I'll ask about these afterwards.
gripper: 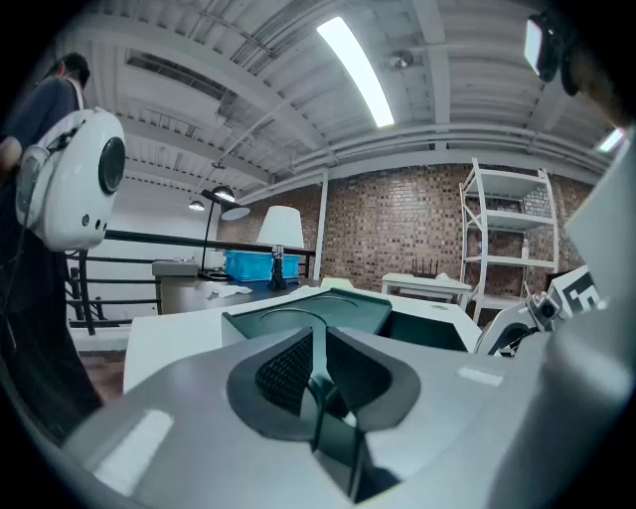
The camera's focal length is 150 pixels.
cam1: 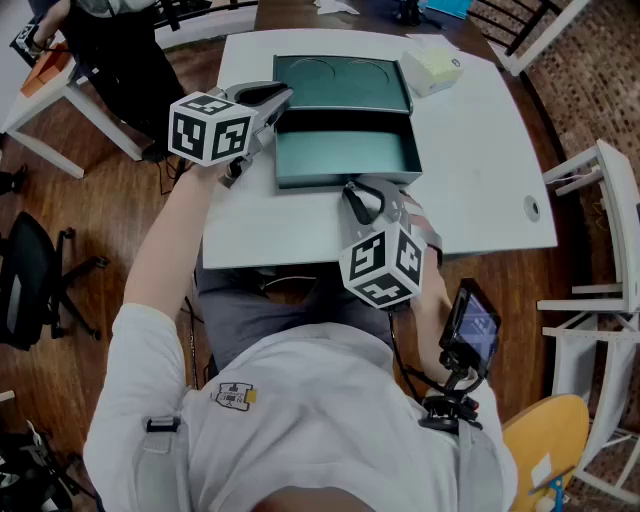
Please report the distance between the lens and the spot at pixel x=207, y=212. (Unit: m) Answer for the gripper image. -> 4.1 metres
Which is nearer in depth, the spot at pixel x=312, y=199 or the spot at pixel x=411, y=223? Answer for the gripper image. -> the spot at pixel x=411, y=223
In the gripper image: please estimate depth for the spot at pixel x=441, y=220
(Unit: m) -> 1.7 metres
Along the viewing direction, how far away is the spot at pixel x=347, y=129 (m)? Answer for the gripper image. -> 1.9 metres
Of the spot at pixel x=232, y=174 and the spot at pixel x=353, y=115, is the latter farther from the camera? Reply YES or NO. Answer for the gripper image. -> NO
